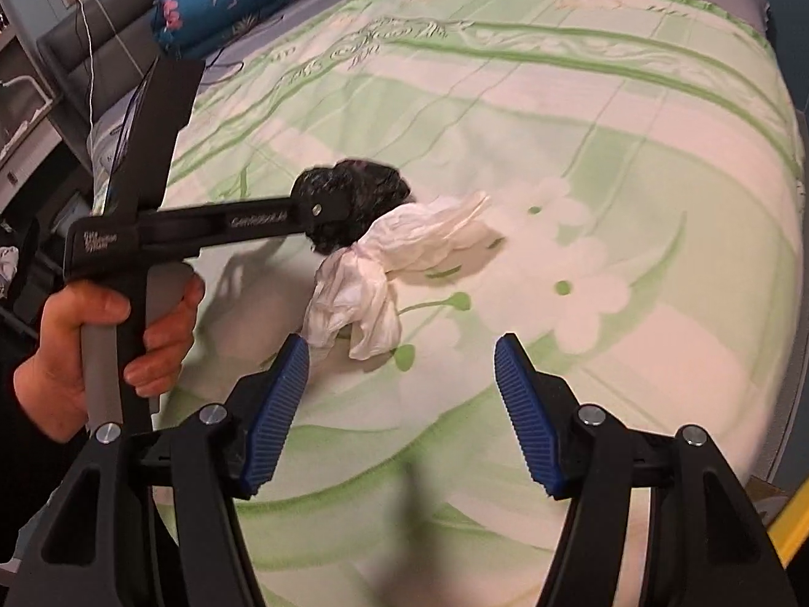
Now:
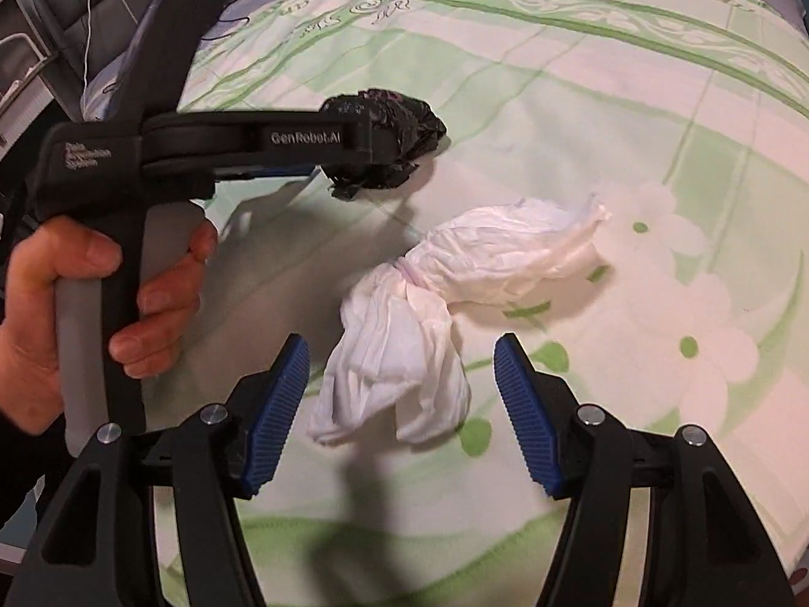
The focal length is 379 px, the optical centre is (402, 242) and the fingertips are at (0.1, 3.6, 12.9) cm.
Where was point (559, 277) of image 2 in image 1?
[463, 246]
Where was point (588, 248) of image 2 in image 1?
[477, 223]
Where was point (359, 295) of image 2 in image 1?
[326, 267]
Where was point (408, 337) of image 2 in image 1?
[354, 284]
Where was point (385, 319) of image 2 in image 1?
[340, 276]
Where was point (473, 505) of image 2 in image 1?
[404, 406]
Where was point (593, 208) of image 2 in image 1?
[475, 195]
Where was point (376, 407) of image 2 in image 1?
[333, 330]
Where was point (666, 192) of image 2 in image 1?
[563, 182]
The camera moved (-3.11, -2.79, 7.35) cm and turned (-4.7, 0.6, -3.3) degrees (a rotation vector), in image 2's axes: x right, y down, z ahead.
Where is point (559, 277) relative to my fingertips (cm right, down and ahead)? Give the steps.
Same point in image 1: (463, 246)
Lens distortion: too large to triangulate
Depth by eye: about 14.1 cm
Right of the camera: about 6.3 cm
Down from the camera: about 1.4 cm
From the fingertips = (right, down, depth) - fingertips = (6.3, 1.4, 14.1) - (0.1, 3.6, 12.9) = (6.2, -2.2, 1.2) cm
Between the fingers? no
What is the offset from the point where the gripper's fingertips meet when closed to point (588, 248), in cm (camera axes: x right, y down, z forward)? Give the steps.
Same point in image 1: (477, 223)
Lens distortion: too large to triangulate
Depth by eye: about 14.0 cm
Right of the camera: about 7.5 cm
Down from the camera: about 0.2 cm
From the fingertips = (right, down, depth) - fingertips = (7.5, 0.2, 14.0) - (0.1, 3.6, 12.9) = (7.4, -3.4, 1.1) cm
Between the fingers? no
